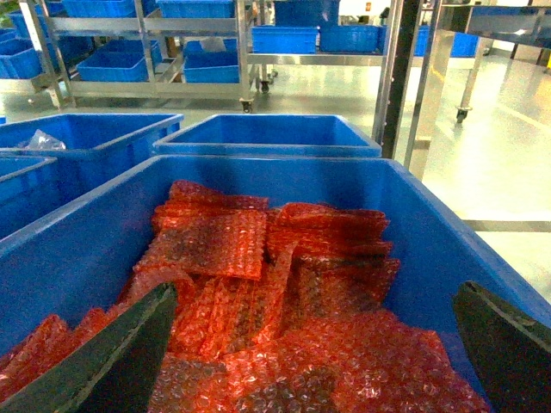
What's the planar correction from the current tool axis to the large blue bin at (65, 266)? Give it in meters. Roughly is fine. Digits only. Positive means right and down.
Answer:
[-0.19, 0.11]
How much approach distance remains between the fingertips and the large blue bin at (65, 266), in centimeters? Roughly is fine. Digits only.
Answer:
15
